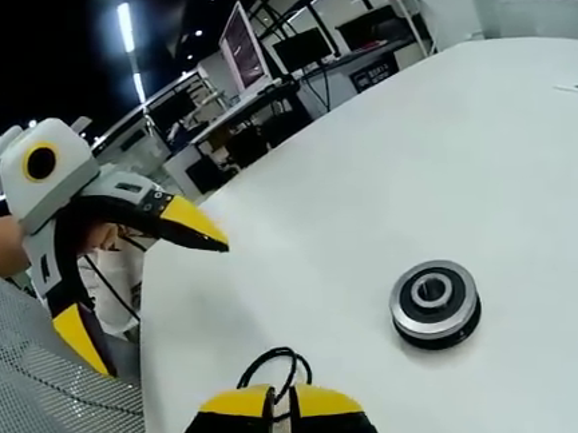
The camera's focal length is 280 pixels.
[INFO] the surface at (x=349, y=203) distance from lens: 25 centimetres
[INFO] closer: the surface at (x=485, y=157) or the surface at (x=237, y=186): The surface at (x=485, y=157)
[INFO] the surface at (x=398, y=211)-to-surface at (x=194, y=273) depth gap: 10 centimetres
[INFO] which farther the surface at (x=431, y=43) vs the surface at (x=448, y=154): The surface at (x=431, y=43)
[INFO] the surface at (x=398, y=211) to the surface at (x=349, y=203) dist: 5 centimetres
